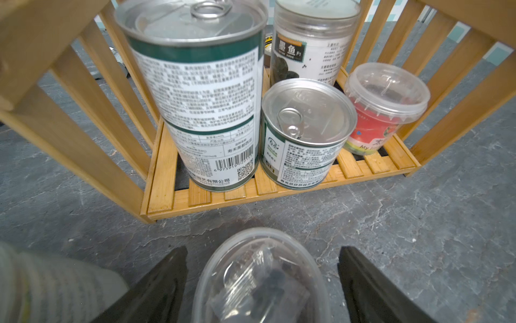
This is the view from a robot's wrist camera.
Input: Do the fingers need to come up or go down in the wrist cam's view to aim at the tall tin located at column 196, row 43?
Output: Up
Input: In the wrist camera image, does the gripper need to move up or down to point straight at the white-lidded jar located at column 396, row 90?
Output: Up
Input: Is the tall tin located at column 196, row 43 located at the right of the gripper, in this picture? Return a boolean.
Output: False
